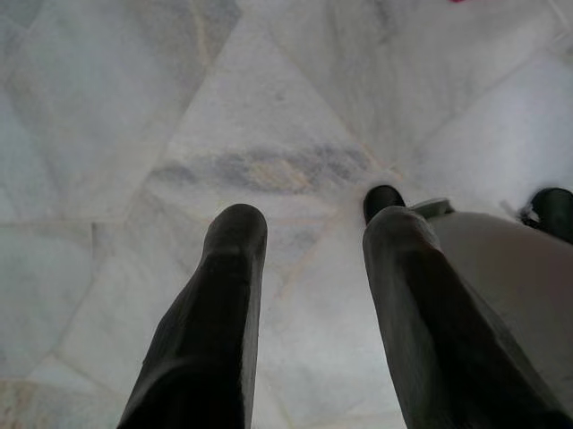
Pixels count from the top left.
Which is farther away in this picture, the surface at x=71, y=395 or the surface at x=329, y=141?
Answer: The surface at x=71, y=395.
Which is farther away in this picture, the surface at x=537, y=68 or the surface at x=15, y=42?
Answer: The surface at x=15, y=42.
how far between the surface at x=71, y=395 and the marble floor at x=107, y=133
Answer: Approx. 54.2 centimetres.
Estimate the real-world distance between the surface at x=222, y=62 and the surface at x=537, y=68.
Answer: Approx. 51.8 centimetres.
